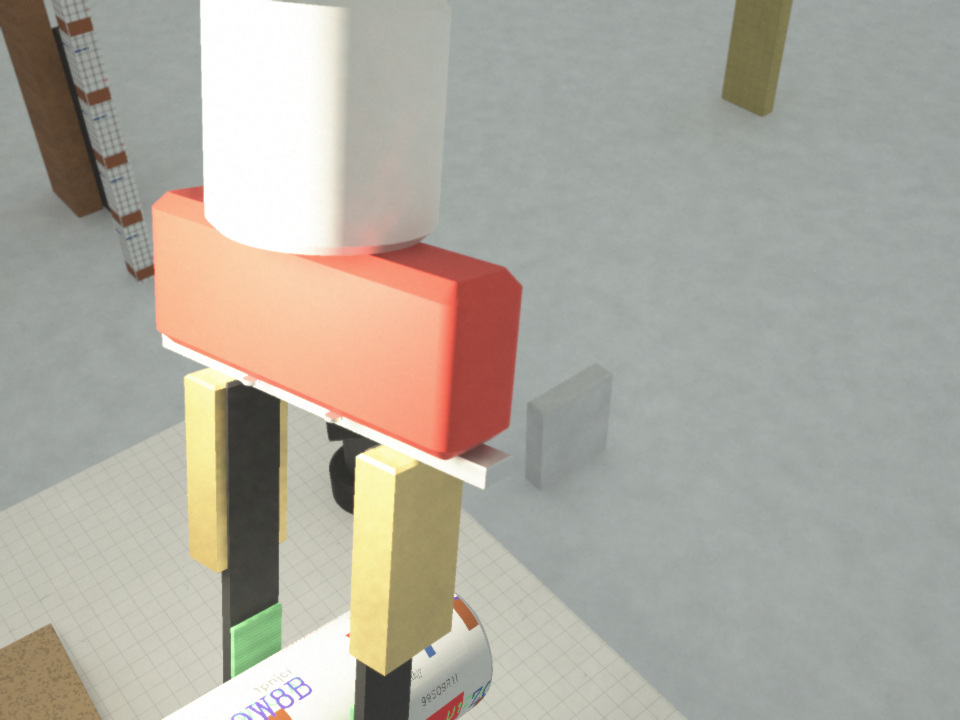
Q1. what is distance between point (38, 594) and point (21, 683)
Answer in meters. Digits only.
A1. 0.13

Q2. Camera-wise, point (38, 594) or point (481, 248), which is closer?
A2. point (38, 594)

Q3. From the camera, how far is point (21, 683) in meters? Digits only.
A3. 0.73

Q4. I want to know how far point (263, 36) is from the camera. Answer in meters. Digits only.
A4. 0.24

Q5. Is point (3, 210) nearer than 7m to the camera or not?
A5. yep

Q6. Relative to the camera, is point (864, 315) nearer than point (621, 123)?
A6. yep

Q7. Estimate the real-world distance between point (864, 315) and point (621, 123). Answer in meters. Digits only.
A7. 1.02

